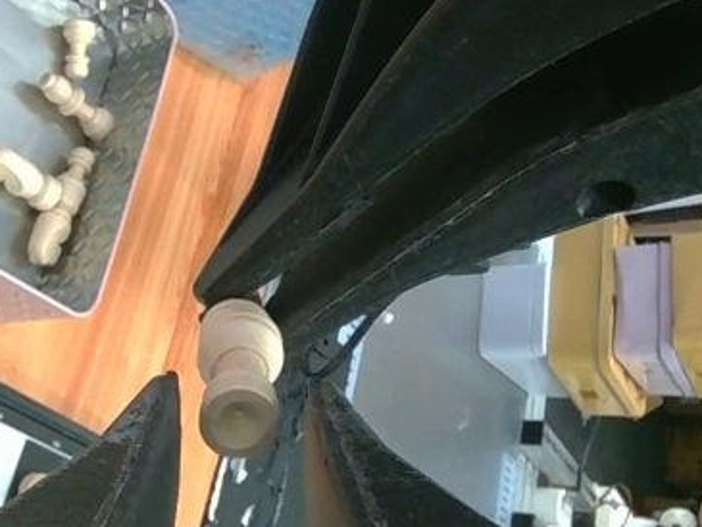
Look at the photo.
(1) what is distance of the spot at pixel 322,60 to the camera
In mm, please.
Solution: 184 mm
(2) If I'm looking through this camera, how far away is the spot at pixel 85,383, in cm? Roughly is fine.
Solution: 41 cm
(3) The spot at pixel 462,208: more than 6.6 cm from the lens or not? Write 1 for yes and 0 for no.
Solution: 1
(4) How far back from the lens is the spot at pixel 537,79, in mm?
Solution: 151 mm
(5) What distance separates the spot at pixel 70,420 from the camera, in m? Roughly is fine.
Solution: 0.37 m
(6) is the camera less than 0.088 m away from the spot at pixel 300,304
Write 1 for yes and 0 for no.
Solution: 0
